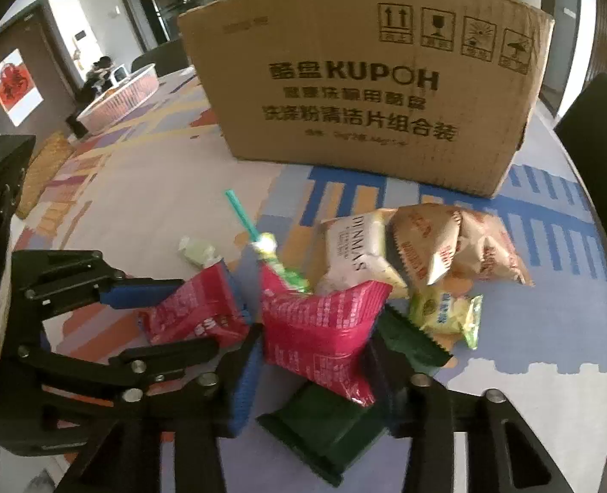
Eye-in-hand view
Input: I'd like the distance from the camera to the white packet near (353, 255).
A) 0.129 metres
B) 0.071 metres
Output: A
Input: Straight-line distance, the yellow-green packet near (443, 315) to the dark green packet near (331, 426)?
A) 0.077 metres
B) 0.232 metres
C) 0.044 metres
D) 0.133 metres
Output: A
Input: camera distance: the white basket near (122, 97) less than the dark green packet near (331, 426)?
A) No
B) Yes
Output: A
